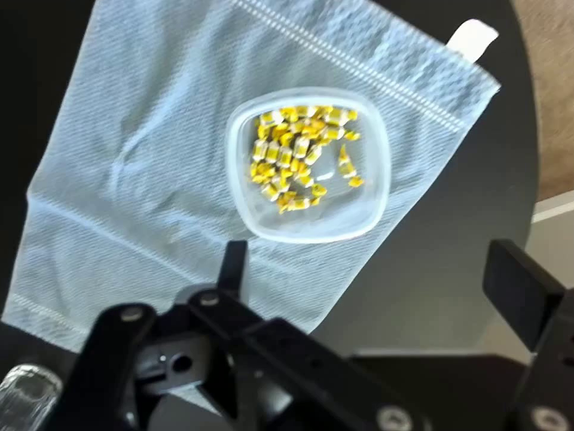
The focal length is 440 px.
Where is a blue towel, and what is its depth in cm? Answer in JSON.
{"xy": [172, 156], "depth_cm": 53.3}
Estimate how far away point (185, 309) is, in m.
0.11
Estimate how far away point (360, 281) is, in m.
0.60
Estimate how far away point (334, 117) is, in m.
0.48
